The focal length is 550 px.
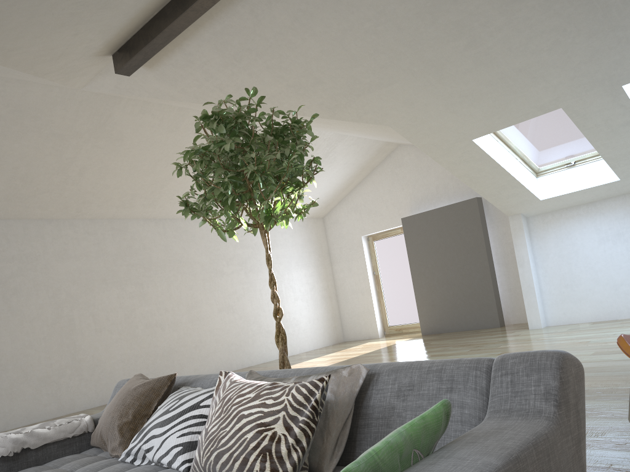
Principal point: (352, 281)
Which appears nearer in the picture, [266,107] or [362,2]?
[362,2]

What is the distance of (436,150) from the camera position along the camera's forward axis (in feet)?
21.7

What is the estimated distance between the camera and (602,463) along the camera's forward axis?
7.99 feet

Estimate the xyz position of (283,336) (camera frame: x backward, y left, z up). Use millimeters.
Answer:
(-2765, 352, -280)

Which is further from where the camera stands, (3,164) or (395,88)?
(3,164)

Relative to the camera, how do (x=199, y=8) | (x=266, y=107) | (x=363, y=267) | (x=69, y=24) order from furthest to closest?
(x=363, y=267)
(x=266, y=107)
(x=199, y=8)
(x=69, y=24)

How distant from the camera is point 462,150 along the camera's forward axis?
6.56 metres

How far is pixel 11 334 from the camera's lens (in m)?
7.23

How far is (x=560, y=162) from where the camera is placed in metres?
7.36

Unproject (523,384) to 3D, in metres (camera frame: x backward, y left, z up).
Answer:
(-1.43, -0.45, -0.27)

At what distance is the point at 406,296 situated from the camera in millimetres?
11036

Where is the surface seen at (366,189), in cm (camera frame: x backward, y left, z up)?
(-1118, -29, 188)

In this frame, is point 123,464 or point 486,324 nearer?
point 123,464

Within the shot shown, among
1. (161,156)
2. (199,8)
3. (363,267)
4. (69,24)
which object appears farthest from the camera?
(363,267)

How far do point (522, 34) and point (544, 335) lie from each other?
3905mm

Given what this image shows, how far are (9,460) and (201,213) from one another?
1.42 m

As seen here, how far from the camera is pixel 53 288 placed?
770 centimetres

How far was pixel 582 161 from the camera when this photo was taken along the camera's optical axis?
284 inches

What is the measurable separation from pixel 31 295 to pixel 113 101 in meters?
3.02

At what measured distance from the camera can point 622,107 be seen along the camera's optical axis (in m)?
5.57

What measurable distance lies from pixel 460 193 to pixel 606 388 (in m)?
6.47

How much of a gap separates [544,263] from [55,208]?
277 inches

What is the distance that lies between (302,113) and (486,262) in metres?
4.51
